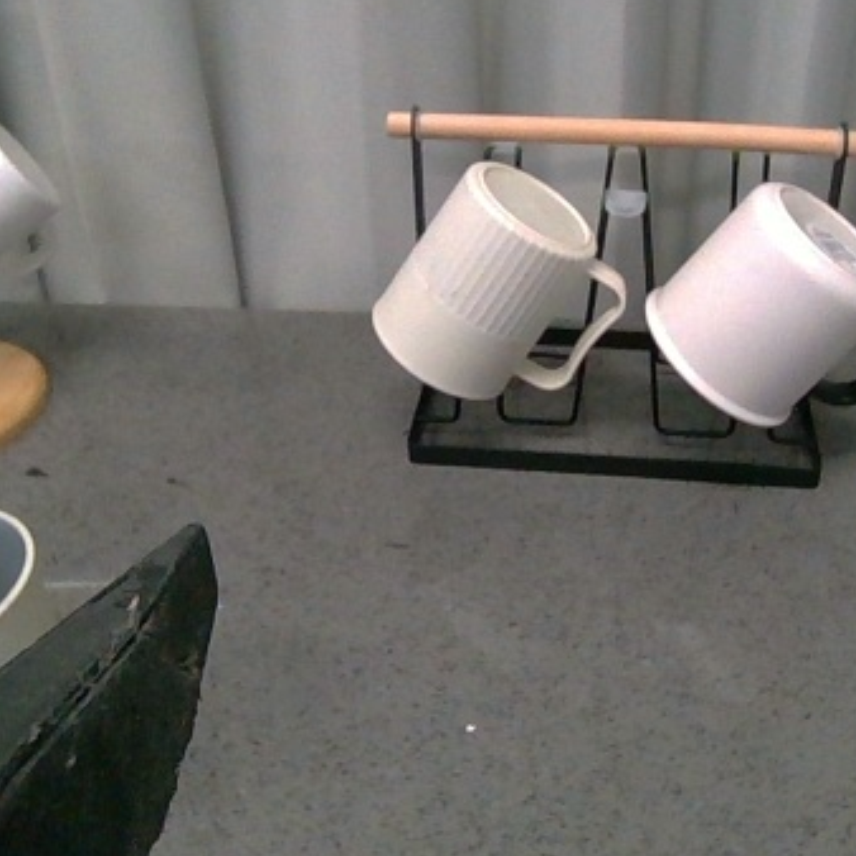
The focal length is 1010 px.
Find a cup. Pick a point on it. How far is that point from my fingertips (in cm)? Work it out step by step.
Where the fingertips would meet: pixel (605, 553), depth ~ 10.0 cm
Cup: pixel (505, 251), depth ~ 47.0 cm
Ahead = object depth - fingertip depth = 47.0 - 10.0 = 37.0 cm
Right of the fingertips ~ -1.8 cm
Down from the fingertips ~ -5.7 cm
Total distance = sqrt(ahead**2 + right**2 + down**2) = sqrt(37.0**2 + (-1.8)**2 + (-5.7)**2) = 37.5 cm
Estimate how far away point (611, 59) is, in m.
0.603
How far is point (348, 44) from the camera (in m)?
0.602
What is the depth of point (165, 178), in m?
0.648
